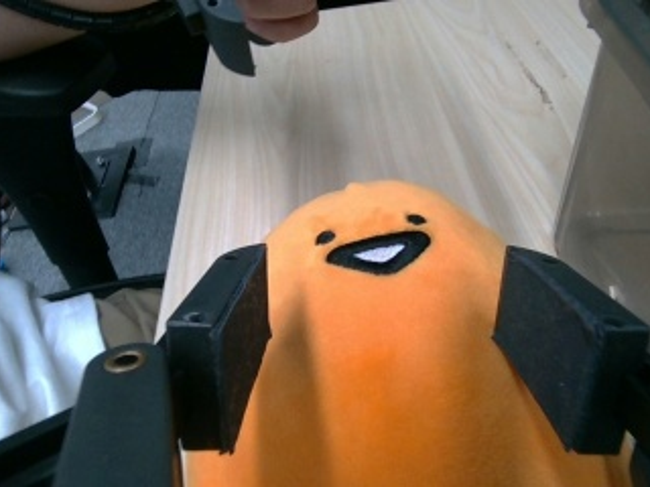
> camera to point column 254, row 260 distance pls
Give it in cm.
8.9 cm.
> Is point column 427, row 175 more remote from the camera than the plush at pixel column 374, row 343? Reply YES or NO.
YES.
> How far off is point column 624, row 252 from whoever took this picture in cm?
16.2 cm.
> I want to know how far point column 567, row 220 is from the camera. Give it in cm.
21.0 cm.
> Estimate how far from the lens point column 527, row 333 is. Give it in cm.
8.2 cm.
